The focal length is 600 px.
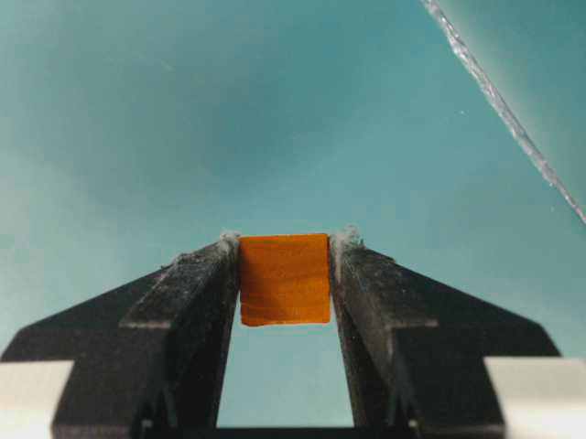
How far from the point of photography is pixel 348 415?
0.909 ft

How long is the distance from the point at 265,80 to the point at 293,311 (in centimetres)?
16.2

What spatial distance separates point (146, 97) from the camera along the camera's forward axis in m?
0.29

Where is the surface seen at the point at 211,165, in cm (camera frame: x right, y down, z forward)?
(-3.7, -3.0, 28.5)

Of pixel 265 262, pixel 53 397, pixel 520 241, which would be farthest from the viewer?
pixel 520 241

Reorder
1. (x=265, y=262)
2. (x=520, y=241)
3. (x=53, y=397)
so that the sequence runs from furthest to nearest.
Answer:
(x=520, y=241)
(x=265, y=262)
(x=53, y=397)

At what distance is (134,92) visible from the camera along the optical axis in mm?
286

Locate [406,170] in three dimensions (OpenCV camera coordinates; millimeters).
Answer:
(56, -27, 283)

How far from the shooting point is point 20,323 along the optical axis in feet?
0.92

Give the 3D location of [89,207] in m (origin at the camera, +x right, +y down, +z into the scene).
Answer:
(-0.096, -0.010, 0.284)

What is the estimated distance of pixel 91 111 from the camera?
0.29 metres

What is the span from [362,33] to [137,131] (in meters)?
0.12

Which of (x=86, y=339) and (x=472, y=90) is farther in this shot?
(x=472, y=90)

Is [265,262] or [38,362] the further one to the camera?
[265,262]

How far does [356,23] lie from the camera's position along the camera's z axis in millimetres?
287

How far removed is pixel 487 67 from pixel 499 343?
0.23 m

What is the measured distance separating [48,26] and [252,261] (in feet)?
0.66

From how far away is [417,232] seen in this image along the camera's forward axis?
0.924ft

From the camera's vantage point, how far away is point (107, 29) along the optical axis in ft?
0.94

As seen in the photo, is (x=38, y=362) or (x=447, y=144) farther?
(x=447, y=144)

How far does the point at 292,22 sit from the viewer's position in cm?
28.7

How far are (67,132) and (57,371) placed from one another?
0.23m

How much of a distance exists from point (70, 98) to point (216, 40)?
0.07 metres
